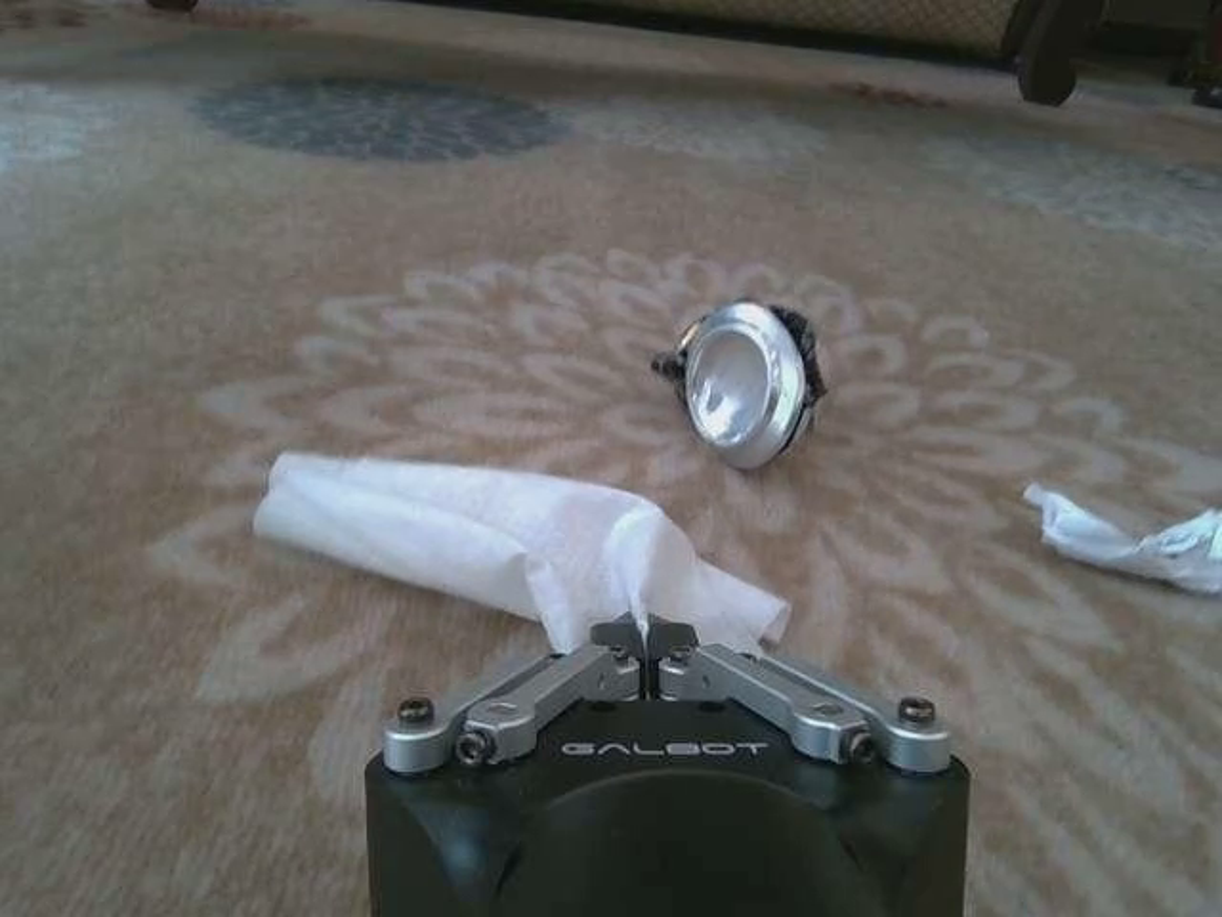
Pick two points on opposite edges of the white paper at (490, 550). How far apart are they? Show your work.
Real size ≈ 17.6 cm
Edges: (259, 504), (787, 610)
Size in pixels = √((787 − 259)² + (610 − 504)²) = 539 px
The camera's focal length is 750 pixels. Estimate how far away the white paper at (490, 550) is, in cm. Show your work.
Depth = focal length × real size ÷ size in pixels = 750 × 17.6 ÷ 539 = 24.5 cm
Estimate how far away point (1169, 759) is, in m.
0.211
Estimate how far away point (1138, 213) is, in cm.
73.3
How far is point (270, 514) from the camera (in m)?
0.249
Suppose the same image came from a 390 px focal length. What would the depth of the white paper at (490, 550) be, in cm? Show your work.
Depth = focal length × real size ÷ size in pixels = 390 × 17.6 ÷ 539 = 12.7 cm
